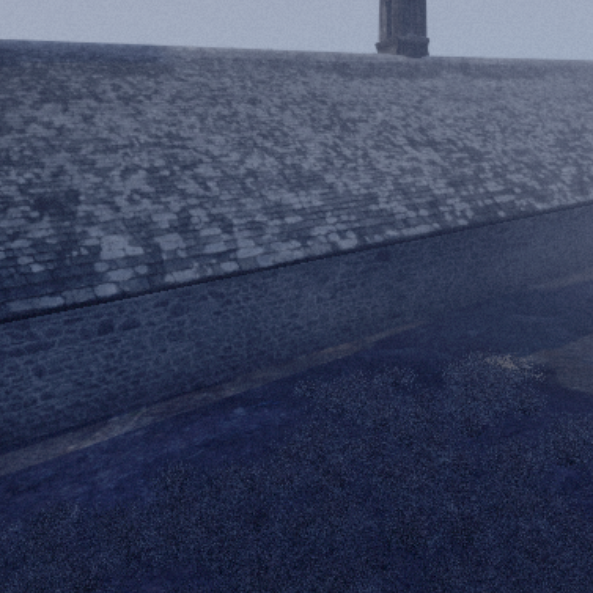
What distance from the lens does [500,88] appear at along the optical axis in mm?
24608

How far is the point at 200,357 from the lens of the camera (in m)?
13.0

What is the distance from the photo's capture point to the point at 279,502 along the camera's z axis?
7517 millimetres

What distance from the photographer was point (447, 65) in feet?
78.9

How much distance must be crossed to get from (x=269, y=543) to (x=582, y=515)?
14.8ft

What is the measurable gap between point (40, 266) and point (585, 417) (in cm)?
1176

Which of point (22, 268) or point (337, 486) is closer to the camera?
point (337, 486)

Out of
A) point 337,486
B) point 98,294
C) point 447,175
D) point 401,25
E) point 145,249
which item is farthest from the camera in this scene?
point 401,25

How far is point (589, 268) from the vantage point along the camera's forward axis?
2197 cm

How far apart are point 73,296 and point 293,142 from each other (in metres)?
8.87

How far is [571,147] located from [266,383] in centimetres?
1849

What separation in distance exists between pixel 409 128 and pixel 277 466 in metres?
15.3

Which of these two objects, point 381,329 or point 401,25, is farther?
point 401,25

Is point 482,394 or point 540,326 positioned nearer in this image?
point 482,394

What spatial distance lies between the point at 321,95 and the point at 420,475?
15.2m

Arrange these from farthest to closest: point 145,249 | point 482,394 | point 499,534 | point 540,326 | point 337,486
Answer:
1. point 540,326
2. point 145,249
3. point 482,394
4. point 337,486
5. point 499,534

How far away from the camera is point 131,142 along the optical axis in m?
14.6

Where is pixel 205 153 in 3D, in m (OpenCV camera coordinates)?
(-2.63, -4.00, 15.25)

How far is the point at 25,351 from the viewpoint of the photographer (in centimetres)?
1087

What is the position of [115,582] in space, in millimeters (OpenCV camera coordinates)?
(-2574, 4073, 6693)

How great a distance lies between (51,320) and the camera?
36.2 feet

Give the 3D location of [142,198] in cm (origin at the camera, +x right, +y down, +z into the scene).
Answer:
(-397, -241, 1348)

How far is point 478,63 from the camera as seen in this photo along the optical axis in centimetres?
2510
